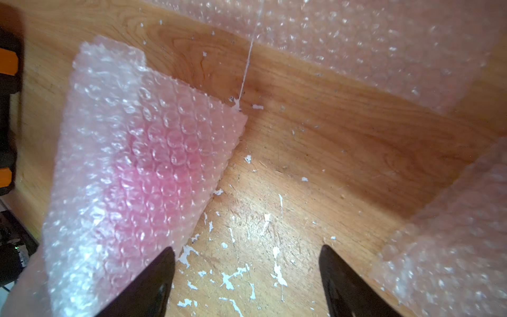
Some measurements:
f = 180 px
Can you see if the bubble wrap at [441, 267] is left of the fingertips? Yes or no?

no

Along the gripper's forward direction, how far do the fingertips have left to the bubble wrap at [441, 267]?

1.1 cm

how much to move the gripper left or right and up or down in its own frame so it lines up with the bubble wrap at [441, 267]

12.4 cm right, 2.4 cm down

